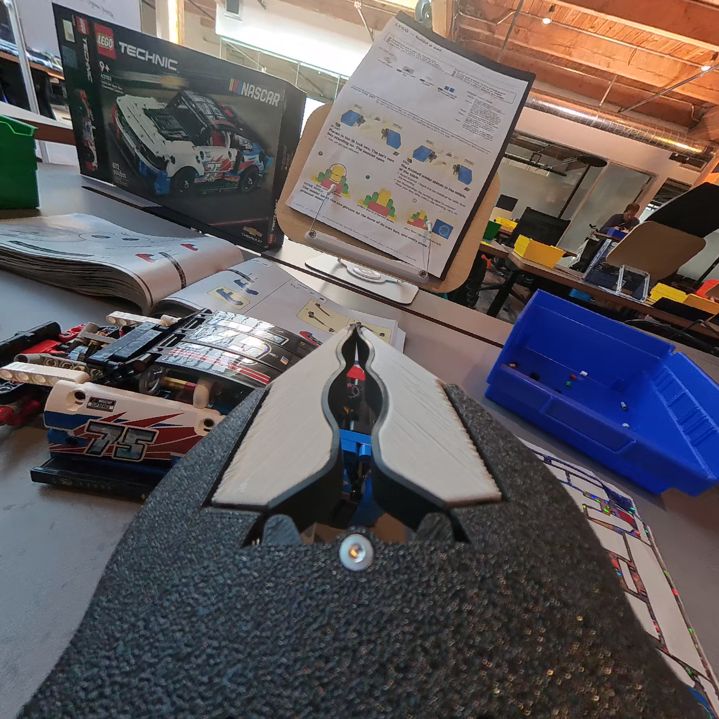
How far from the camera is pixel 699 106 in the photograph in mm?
4875

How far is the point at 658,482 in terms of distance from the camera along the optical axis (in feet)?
0.961

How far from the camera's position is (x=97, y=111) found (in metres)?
0.581

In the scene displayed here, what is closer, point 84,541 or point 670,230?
point 84,541

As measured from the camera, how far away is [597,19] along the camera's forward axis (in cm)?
416.8

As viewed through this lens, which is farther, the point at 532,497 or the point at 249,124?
the point at 249,124

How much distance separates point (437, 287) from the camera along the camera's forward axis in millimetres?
510

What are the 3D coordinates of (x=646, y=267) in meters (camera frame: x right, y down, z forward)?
(1.462, -0.470, 1.537)

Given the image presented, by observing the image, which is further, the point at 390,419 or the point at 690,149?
the point at 690,149

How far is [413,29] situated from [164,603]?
2.763 feet

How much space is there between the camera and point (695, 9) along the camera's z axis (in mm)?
3416

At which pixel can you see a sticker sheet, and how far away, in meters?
[622, 545], 0.236 meters

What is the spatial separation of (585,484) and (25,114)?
3.959ft

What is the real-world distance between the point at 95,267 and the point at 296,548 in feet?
1.148

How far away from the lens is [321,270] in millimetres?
583

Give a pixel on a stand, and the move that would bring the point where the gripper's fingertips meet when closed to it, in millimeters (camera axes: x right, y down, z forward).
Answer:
(408, 155), offset (83, -325, 350)

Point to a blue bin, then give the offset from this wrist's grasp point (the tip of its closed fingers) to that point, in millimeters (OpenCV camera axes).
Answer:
[607,439], offset (246, 94, 146)

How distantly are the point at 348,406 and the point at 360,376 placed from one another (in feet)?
0.128

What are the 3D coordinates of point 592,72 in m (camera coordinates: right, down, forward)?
(3.810, -4.693, 4.938)

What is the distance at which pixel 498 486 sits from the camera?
67 mm
